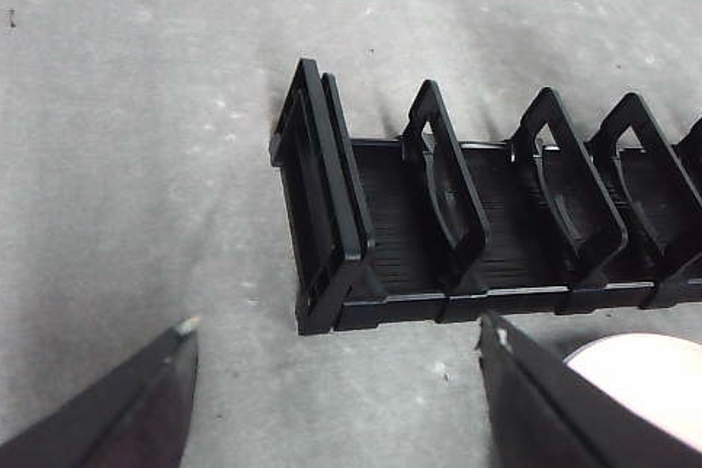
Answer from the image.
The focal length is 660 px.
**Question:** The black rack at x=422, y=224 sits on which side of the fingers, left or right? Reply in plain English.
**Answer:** Relative to the end effector, the black rack at x=422, y=224 falls on the right.

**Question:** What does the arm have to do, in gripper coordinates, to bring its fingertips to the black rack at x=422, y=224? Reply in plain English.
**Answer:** In the end effector's own frame, reaching the black rack at x=422, y=224 takes a move of 47 millimetres to the right, 92 millimetres down and 252 millimetres forward.

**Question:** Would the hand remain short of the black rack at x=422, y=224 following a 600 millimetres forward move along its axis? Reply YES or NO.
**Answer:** NO

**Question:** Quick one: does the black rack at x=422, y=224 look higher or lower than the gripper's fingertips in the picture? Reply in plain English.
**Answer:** The black rack at x=422, y=224 is higher in the picture.

